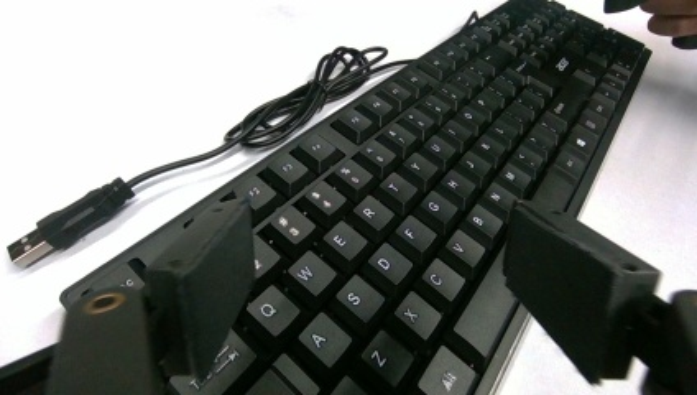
<question>At what distance from the camera does the surface at (359, 181) appear? Give it in centimeters. Digits only.</question>
<answer>15.9</answer>
<question>At what distance from the camera does the USB plug near (28, 247) appear? Give it in centimeters. Digits only.</question>
<answer>13.5</answer>
<question>At what distance from the camera does the surface at (467, 287) appear? Give it in centimeters. Digits only.</question>
<answer>14.3</answer>
<question>At what distance from the camera does the surface at (487, 124) appear? Give it in centimeters. Digits only.</question>
<answer>20.9</answer>
